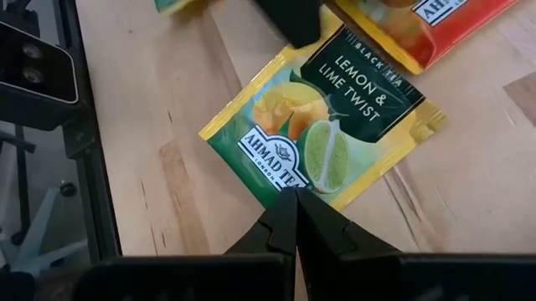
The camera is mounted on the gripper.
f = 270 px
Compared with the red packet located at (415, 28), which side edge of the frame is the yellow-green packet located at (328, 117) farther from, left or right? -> right
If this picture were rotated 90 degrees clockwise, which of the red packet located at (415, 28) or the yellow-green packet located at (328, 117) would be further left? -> the yellow-green packet
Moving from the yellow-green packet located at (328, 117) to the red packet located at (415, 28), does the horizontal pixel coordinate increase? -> yes
